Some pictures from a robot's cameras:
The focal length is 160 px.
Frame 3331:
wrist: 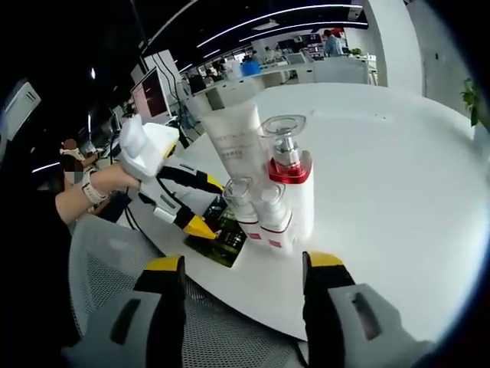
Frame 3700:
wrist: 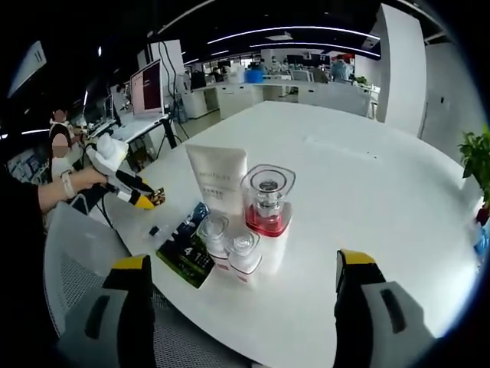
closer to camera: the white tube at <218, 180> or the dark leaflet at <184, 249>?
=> the white tube
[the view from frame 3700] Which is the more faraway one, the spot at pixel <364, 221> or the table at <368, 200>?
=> the table at <368, 200>
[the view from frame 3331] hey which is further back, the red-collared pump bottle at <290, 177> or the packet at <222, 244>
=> the packet
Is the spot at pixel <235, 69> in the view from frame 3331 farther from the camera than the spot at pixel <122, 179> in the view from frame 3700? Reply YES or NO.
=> YES
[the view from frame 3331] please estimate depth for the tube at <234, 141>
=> 14.5cm
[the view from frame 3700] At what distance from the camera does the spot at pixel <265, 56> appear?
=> 396.7cm
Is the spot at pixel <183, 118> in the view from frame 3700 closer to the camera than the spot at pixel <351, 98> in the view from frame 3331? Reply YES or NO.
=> NO
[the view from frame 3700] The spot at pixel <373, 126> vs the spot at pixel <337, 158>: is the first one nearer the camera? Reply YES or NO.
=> NO
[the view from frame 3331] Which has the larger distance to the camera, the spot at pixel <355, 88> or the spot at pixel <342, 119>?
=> the spot at pixel <355, 88>
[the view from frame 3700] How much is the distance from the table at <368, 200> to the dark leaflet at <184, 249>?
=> 39.3cm
